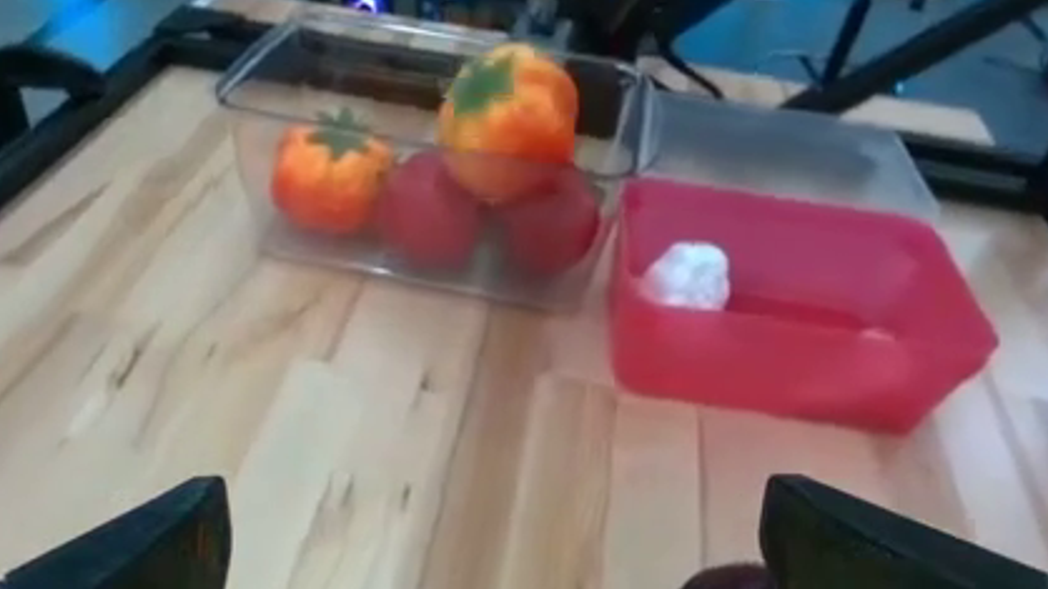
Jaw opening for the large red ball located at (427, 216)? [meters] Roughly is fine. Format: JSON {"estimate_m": 0.06}
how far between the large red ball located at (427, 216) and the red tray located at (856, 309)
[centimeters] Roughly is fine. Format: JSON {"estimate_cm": 28}
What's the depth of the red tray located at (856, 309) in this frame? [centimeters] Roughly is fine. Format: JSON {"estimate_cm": 51}
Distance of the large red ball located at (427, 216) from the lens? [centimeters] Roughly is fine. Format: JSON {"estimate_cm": 46}
